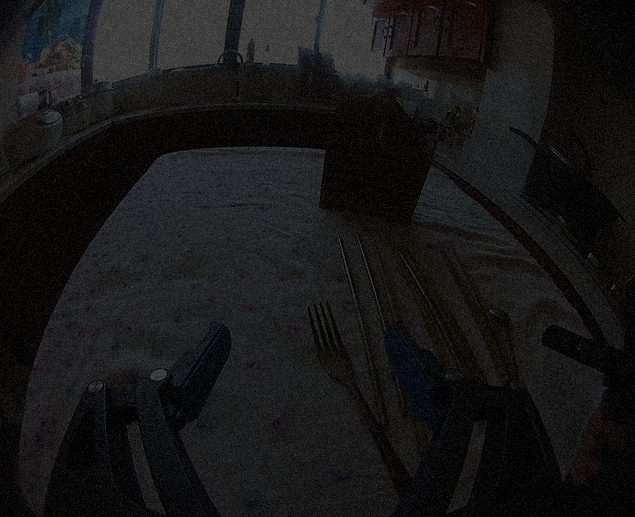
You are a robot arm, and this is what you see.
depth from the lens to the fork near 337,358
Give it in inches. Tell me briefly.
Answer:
Looks like 6.9 inches.
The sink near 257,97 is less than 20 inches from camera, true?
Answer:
no
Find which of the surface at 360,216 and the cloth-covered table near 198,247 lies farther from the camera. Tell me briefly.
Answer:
Farther: the surface at 360,216
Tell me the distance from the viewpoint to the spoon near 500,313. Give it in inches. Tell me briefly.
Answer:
Approximately 8.4 inches.
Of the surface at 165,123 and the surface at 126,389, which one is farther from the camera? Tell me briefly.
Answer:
I'd go with the surface at 165,123.
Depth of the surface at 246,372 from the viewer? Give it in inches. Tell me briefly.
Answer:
Close to 6.2 inches.
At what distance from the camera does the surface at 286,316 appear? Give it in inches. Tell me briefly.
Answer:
About 7.8 inches.
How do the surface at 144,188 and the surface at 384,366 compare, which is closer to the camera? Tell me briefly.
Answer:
The surface at 384,366 is closest.
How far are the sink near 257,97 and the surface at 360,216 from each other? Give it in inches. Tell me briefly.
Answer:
I'd say 53.3 inches.
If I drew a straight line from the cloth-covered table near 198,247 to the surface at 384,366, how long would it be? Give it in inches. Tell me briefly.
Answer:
Around 8.6 inches, point to point.
